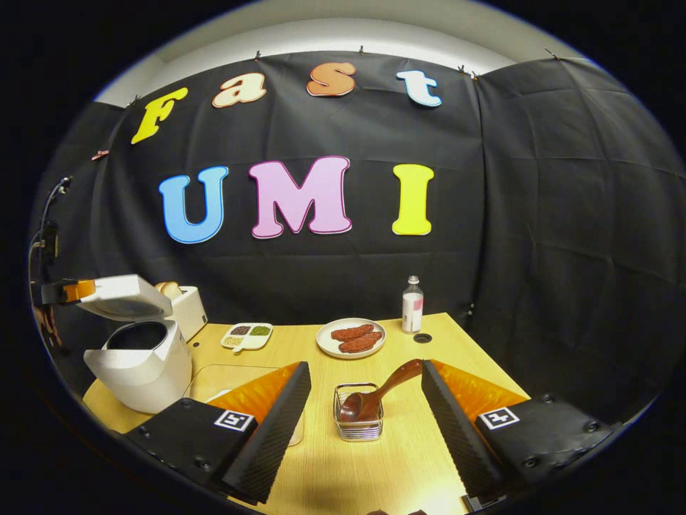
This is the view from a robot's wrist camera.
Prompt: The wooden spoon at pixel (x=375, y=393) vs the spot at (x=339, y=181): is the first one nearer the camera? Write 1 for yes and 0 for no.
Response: 1

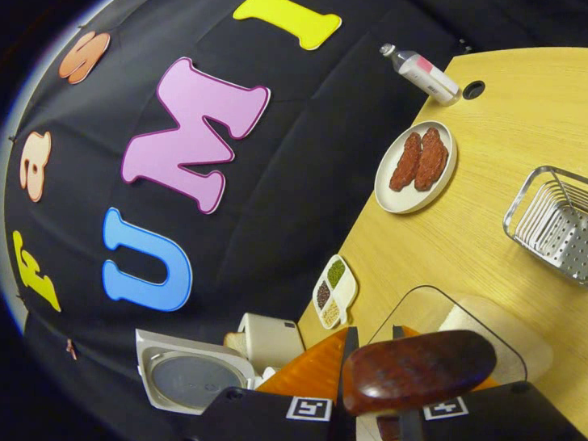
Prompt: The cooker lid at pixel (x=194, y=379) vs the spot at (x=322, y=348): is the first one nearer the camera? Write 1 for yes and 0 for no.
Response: 0

